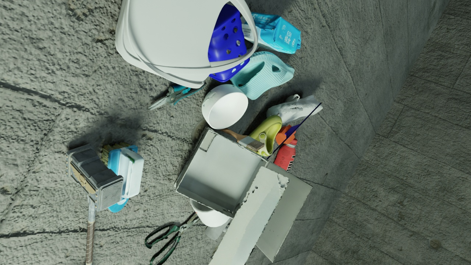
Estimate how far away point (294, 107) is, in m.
1.019
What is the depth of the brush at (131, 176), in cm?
60.7
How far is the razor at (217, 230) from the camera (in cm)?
107.2
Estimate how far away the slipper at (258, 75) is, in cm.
81.3
